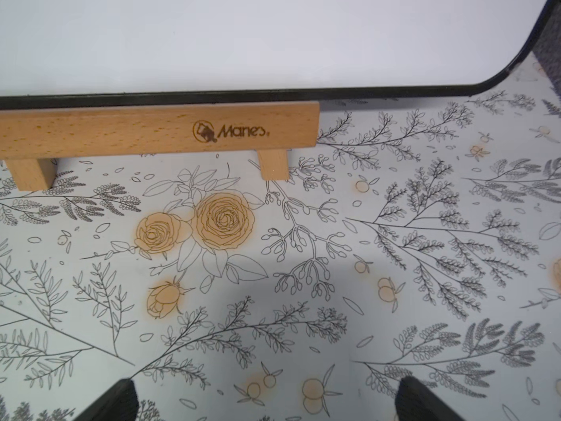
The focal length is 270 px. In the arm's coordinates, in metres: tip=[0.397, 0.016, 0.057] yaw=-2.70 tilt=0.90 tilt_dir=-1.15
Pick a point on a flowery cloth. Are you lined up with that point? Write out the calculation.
Flowery cloth: pixel (441, 252)
Where the gripper would land if lowered vertically: (263, 387)
Gap right in the picture ≈ 0.109 m
Gap up in the picture ≈ 0.070 m
Picture right, in the arm's axes = (cos(yaw), sin(yaw)) = (cos(-2.70), sin(-2.70)) = (-0.904, -0.427)
Picture up, in the arm's axes = (-sin(yaw), cos(yaw)) = (0.427, -0.904)
Move = gap right × picture right + gap up × picture up = 0.109 × (-0.904, -0.427) + 0.070 × (0.427, -0.904) = (-0.069, -0.110) m
Goal = tip + move = (0.397, 0.016) + (-0.069, -0.110) = (0.328, -0.094) m
Length of the move = √((-0.069)² + (-0.110)²) = 0.130 m
Lined up (within 0.02 m)? 0.130 ≥ 0.02, so no
